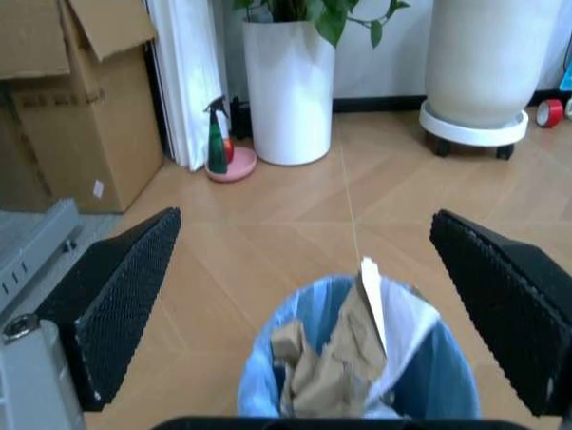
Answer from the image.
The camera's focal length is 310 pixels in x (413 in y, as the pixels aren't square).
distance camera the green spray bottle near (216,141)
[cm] 115
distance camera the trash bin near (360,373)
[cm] 34
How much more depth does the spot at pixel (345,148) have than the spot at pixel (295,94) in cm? 21
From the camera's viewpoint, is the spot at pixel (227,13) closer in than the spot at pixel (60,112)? Nope
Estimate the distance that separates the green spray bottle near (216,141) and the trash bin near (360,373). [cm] 95
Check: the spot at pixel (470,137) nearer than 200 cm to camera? Yep
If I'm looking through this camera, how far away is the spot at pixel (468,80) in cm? 110
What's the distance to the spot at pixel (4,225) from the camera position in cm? 105
